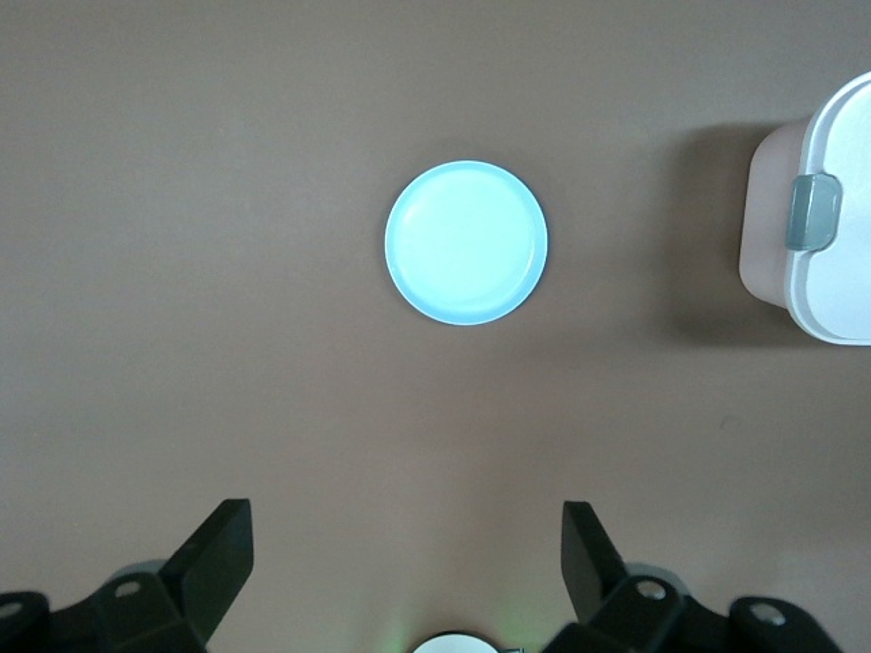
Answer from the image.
Query: Is the empty blue plate @ 468,241 less than 10 cm in width?
A) No
B) Yes
Result: A)
Query: Find the empty blue plate @ 468,241 in the image. Is the white box @ 836,293 to the right or left of it?
A) right
B) left
Result: A)
